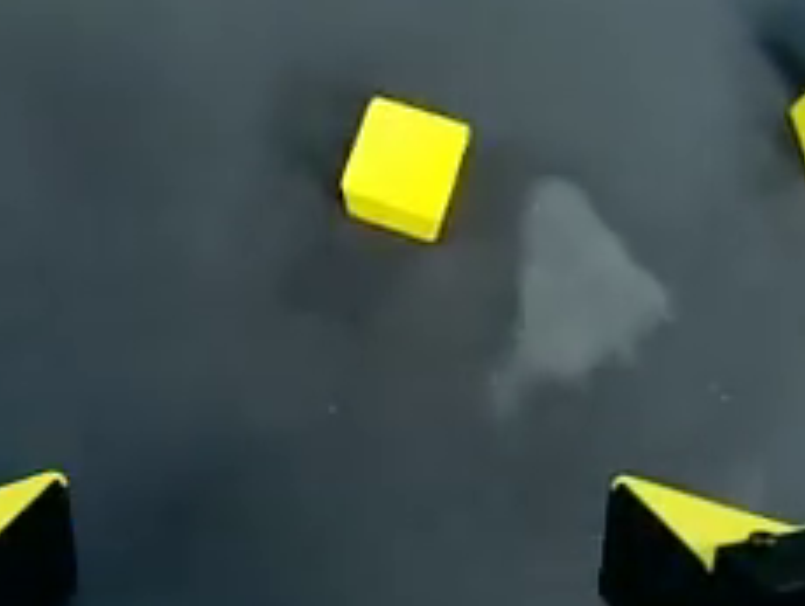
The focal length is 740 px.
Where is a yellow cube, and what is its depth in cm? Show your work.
Pixel: (407, 159)
Edges: (351, 150), (453, 185)
Apparent span = √((453 − 351)² + (185 − 150)²) = 108 px
Actual span ≈ 3.1 cm
Depth = focal length × actual span / apparent span = 740 × 3.1 / 108 = 21.2 cm
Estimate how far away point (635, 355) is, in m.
0.219
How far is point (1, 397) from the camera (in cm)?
23.0
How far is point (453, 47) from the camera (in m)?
0.250
